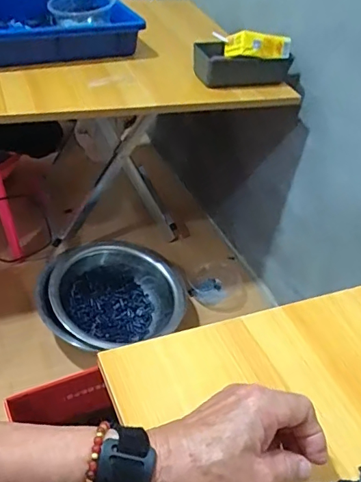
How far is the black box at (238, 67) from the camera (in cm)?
92.4
